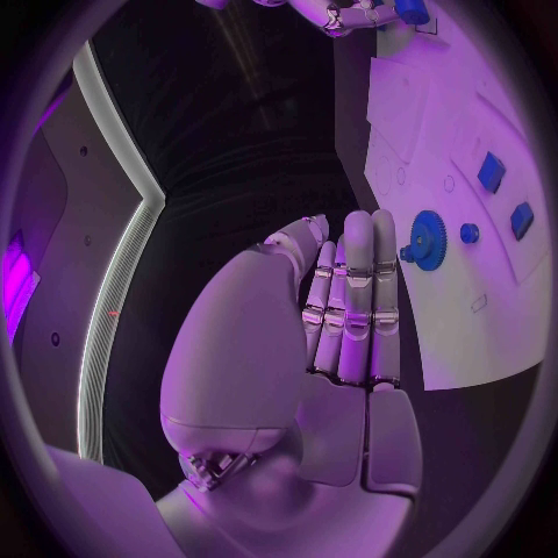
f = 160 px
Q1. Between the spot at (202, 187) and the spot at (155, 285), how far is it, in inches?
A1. 32.3 inches

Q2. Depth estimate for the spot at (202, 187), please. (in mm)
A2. 1270 millimeters

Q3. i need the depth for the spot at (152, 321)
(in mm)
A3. 818 millimeters

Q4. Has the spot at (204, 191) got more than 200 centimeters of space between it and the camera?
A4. no

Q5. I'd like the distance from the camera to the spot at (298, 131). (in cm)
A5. 93.2 centimeters

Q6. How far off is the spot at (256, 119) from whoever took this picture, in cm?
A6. 93.2 centimeters

